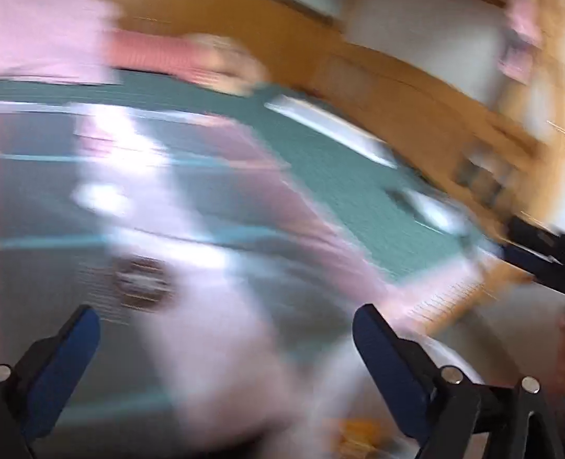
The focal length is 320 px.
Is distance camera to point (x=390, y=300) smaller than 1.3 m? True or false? True
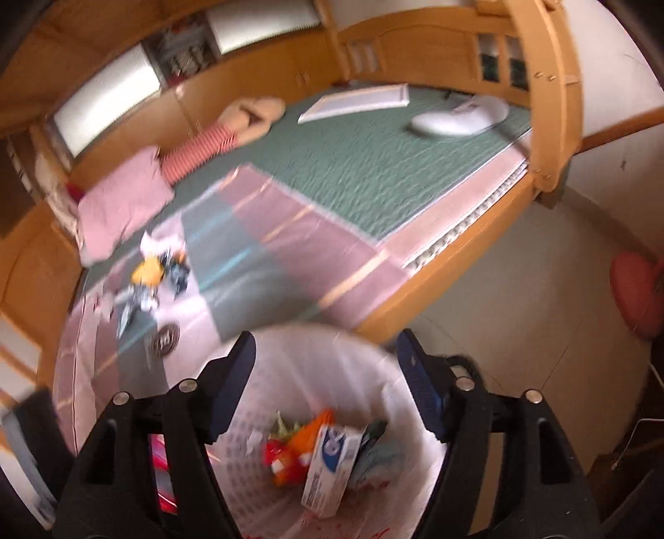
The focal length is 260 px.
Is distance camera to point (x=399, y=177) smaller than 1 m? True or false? True
